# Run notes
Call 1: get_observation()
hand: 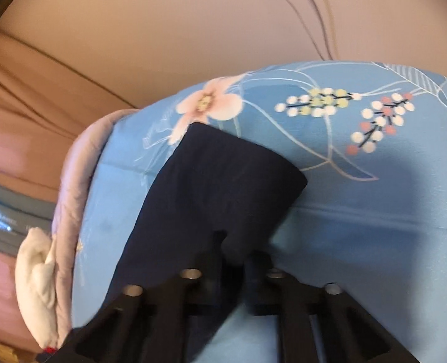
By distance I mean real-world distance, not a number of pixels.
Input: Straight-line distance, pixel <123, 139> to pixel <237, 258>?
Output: ~10.0 in
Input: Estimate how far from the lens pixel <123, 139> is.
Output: ~10.2 in
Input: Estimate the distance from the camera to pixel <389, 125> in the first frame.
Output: ~2.7 in
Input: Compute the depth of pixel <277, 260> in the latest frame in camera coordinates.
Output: ~3.6 in
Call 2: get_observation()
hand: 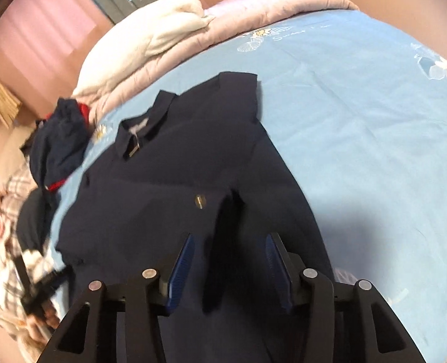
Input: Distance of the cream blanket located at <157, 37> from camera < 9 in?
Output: no
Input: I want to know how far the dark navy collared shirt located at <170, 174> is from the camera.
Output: ~8.4 in
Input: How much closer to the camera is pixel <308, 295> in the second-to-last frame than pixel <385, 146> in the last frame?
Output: 3.3 in
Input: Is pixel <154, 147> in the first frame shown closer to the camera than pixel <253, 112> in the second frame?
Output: yes
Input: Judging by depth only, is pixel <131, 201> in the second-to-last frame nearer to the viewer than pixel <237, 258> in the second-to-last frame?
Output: no
